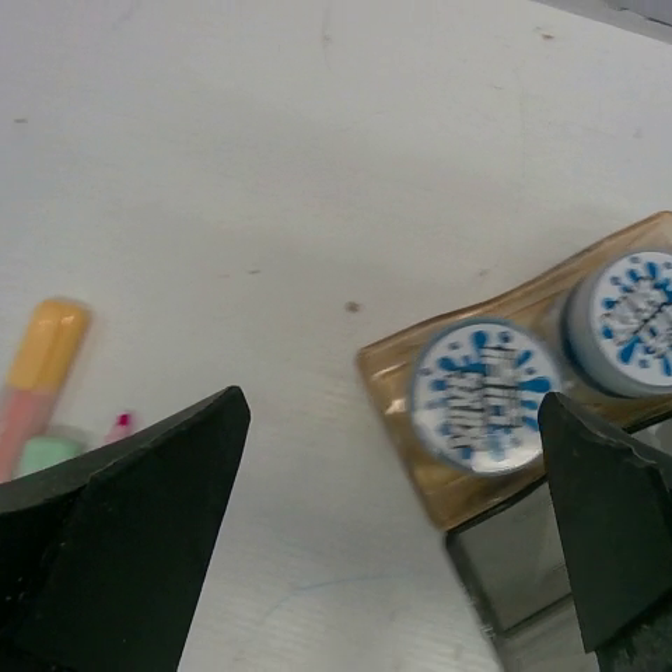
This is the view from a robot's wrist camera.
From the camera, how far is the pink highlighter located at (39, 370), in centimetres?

26.1 cm

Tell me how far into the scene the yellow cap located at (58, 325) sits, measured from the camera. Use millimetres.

265 mm

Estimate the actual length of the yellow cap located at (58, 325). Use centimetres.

4.5 cm

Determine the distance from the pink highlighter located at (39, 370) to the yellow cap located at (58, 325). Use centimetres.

2.3 cm

